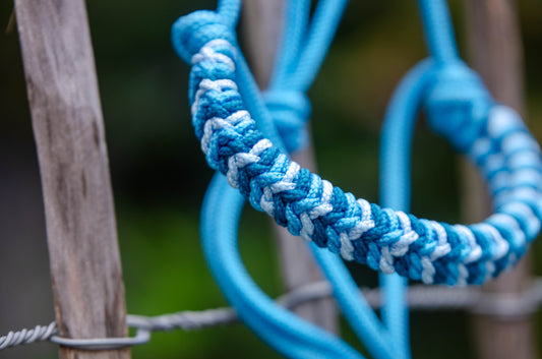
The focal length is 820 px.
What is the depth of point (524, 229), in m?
0.180
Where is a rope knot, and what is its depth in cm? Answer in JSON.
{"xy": [458, 105], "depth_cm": 21.6}
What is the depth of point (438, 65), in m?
0.219
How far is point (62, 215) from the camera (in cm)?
16.4
